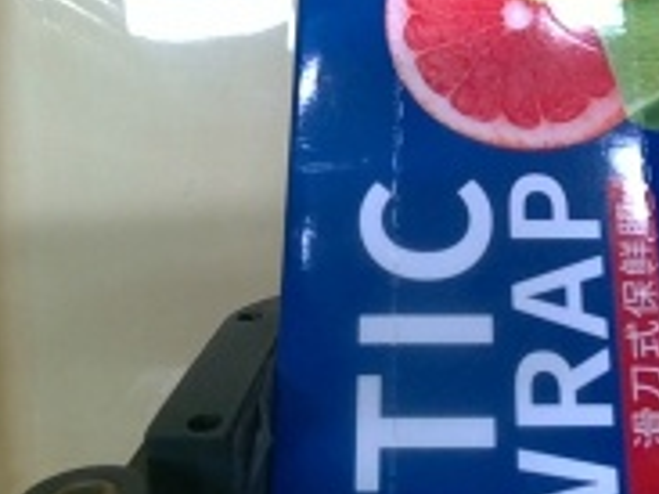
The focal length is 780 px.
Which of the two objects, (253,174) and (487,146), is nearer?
(487,146)

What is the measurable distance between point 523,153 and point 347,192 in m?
0.020

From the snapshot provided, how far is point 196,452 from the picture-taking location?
0.233 feet

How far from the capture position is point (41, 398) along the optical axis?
0.233 metres

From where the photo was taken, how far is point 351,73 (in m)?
0.091

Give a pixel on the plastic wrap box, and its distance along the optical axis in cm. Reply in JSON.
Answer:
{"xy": [495, 319], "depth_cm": 8.1}

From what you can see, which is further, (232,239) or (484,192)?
(232,239)

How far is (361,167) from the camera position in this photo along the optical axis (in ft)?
0.286

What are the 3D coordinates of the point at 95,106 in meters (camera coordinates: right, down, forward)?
(-0.062, -0.037, 0.224)

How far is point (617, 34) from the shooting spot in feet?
0.292

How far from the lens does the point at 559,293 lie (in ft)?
0.264

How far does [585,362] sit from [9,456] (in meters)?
0.199

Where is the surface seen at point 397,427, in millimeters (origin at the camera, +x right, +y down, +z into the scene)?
(7, 18, 79)

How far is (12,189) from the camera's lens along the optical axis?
0.223 m

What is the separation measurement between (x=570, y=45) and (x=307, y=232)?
37mm

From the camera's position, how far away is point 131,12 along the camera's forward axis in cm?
22.1

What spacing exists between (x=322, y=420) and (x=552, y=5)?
54 millimetres
